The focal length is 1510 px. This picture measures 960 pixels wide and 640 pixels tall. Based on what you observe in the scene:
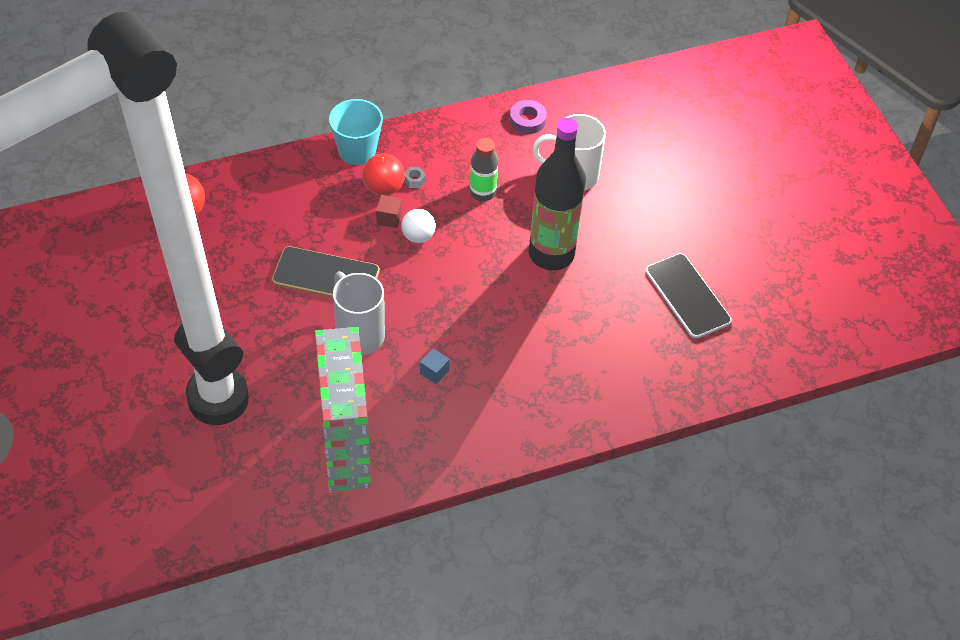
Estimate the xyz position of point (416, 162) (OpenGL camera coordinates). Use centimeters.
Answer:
(-10.8, 26.8, -256.2)

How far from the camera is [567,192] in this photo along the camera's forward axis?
2.285m

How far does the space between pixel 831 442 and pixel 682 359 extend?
89.9 cm

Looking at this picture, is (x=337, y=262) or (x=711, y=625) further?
(x=711, y=625)

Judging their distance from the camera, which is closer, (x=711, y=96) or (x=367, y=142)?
(x=367, y=142)

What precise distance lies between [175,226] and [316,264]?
1.808 ft

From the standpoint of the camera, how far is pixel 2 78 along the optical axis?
3629 mm

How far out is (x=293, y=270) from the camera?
2.407 meters

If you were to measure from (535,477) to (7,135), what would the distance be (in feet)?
3.068

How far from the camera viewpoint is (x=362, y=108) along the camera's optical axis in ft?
8.333

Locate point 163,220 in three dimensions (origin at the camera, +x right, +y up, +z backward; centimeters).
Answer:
(-39.2, 12.3, -186.8)

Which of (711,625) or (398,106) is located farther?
(398,106)

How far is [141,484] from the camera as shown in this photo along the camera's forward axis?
2181mm

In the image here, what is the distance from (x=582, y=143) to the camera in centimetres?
255.3

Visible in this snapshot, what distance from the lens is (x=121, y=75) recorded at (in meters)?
1.627

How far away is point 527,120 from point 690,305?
1.500ft

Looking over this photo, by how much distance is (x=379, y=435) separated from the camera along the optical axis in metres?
2.245
